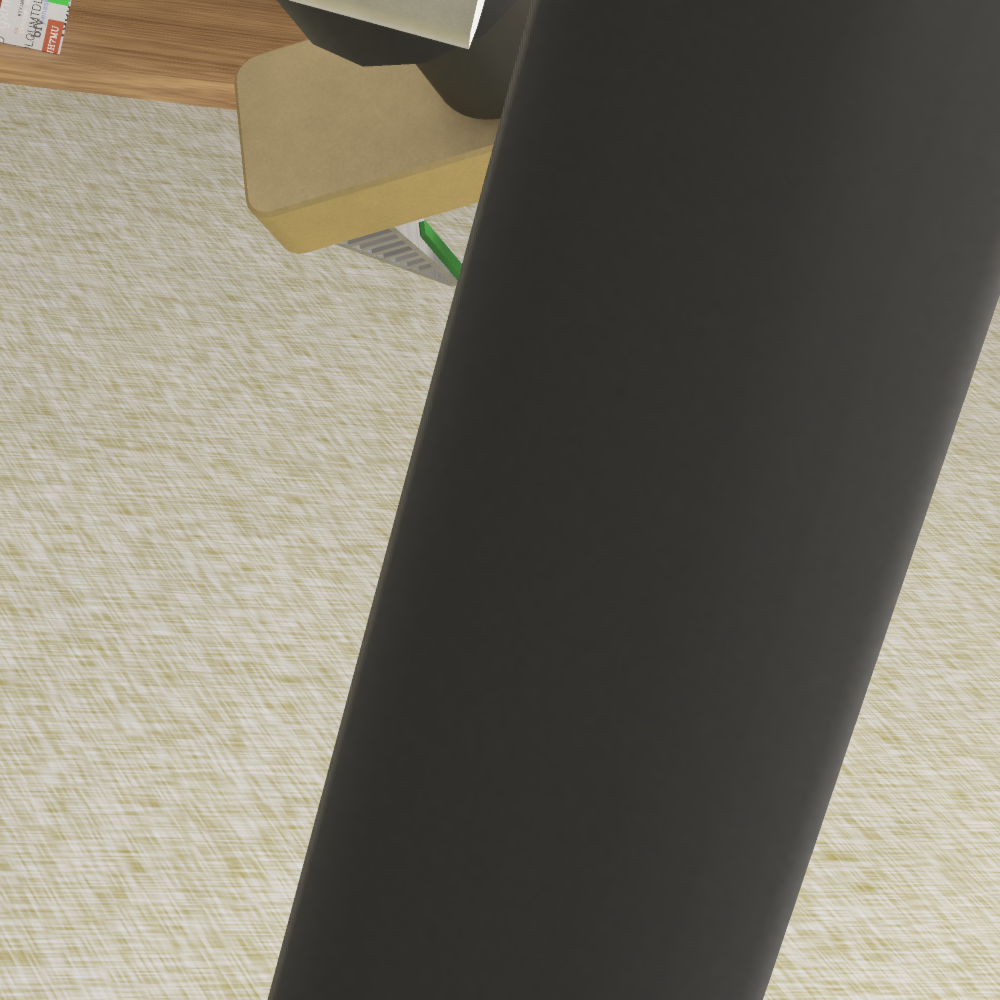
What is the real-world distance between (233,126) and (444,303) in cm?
25.9

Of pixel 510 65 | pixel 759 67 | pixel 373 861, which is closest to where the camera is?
pixel 759 67

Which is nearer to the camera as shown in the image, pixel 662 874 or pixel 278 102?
pixel 662 874

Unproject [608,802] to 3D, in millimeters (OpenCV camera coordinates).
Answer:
(16, 44, 527)

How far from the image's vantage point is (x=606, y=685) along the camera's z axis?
52.0 centimetres

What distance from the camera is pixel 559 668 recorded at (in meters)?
0.521

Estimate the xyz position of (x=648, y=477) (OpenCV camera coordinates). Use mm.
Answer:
(21, -3, 506)

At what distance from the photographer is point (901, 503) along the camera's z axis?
0.521m

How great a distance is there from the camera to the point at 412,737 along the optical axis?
0.538m

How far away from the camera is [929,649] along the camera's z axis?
165.8cm

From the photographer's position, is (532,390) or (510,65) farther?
(510,65)

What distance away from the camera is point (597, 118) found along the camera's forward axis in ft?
1.621

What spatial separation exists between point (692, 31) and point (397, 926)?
14.8 centimetres

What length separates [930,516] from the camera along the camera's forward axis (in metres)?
1.819

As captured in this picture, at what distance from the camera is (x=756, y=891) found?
0.547m

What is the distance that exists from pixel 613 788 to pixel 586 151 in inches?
3.70

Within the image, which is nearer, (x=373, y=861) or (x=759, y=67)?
(x=759, y=67)

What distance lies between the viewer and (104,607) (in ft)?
4.837

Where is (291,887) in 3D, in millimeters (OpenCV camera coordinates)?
(-74, 138, 1298)

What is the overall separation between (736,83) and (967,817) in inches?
41.24

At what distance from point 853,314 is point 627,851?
8.9cm

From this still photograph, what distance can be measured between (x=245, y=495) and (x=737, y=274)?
1137mm

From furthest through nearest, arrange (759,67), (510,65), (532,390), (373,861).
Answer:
1. (510,65)
2. (373,861)
3. (532,390)
4. (759,67)
